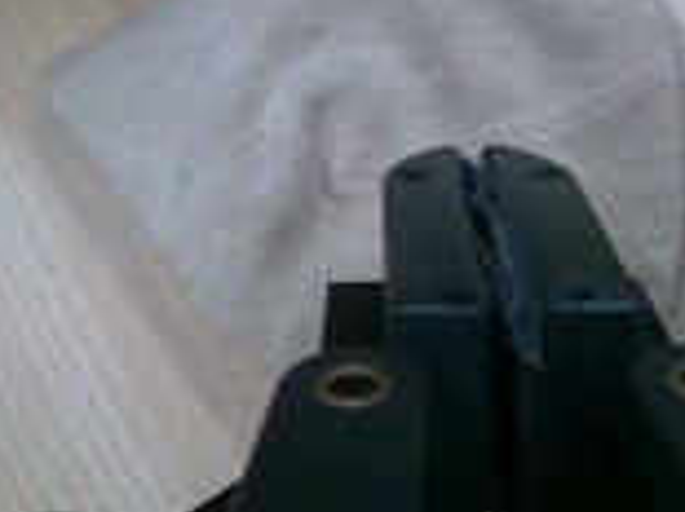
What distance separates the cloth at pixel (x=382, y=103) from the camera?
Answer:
12.7 cm
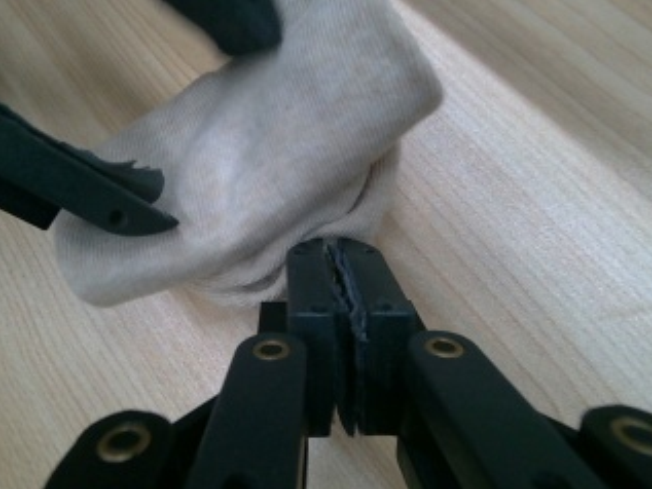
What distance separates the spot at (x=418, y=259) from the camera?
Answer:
11.5 cm
